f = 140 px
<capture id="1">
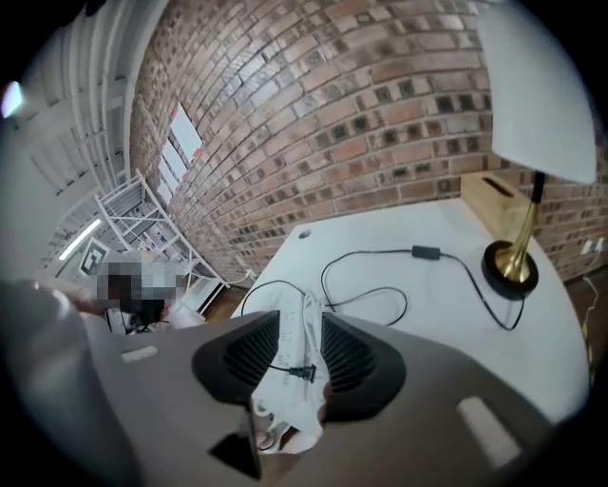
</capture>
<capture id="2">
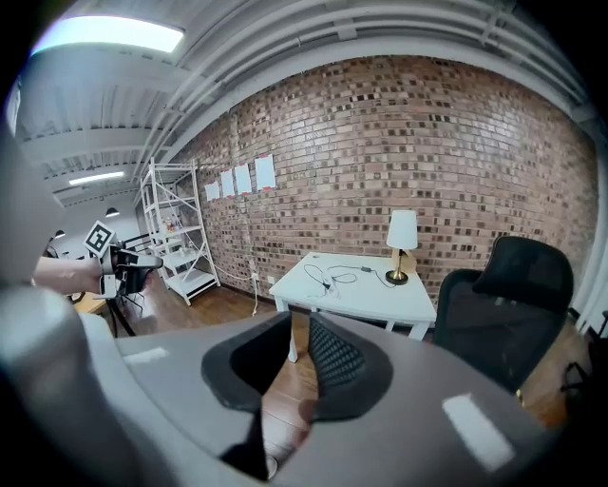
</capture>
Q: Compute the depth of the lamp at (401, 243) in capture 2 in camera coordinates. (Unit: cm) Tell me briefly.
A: Looks like 60.5 cm.
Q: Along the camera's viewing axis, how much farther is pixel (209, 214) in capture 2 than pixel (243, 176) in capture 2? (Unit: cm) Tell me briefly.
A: Roughly 41.6 cm.
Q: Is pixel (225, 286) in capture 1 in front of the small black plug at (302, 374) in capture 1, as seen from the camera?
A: no
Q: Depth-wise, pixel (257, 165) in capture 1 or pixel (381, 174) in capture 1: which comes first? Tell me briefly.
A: Pixel (381, 174) in capture 1.
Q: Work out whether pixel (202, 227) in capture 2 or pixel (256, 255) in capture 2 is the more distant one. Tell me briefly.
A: Pixel (202, 227) in capture 2 is the more distant one.
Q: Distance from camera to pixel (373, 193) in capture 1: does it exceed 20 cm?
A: yes
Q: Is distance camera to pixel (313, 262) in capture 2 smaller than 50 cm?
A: no
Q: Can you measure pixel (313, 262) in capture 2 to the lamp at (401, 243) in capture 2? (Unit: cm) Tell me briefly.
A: That's roughly 59.7 cm.
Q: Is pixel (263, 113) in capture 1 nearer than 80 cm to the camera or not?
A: yes
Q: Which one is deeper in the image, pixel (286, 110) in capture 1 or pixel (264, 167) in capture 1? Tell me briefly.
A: Farther: pixel (264, 167) in capture 1
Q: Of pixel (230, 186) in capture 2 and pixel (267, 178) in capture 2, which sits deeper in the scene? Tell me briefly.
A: Pixel (230, 186) in capture 2 is more distant.
